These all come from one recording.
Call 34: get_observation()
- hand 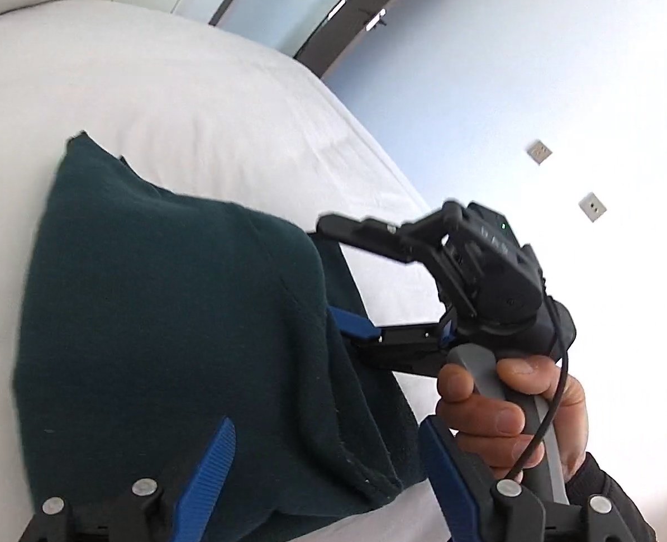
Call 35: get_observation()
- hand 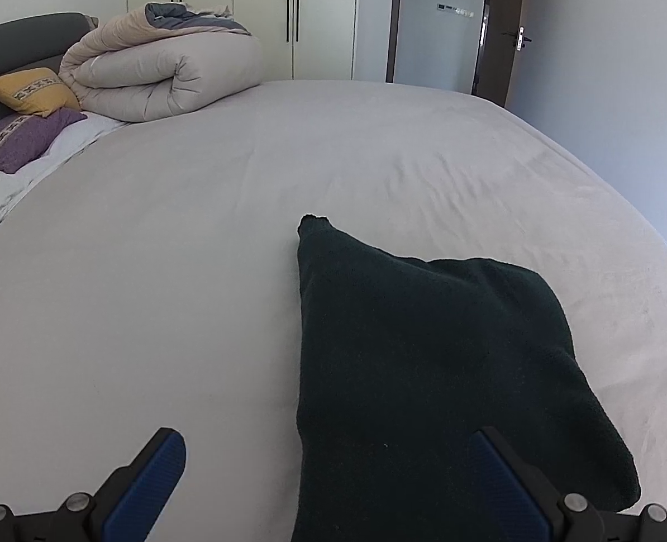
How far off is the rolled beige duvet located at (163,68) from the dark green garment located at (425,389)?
about 1.40 metres

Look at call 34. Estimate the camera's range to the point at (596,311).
about 1.28 metres

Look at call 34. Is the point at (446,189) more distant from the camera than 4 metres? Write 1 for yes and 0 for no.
0

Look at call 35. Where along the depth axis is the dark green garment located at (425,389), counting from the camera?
about 0.19 metres

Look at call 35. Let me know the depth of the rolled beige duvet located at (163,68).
about 1.04 metres

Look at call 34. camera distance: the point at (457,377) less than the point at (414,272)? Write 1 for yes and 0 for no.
1

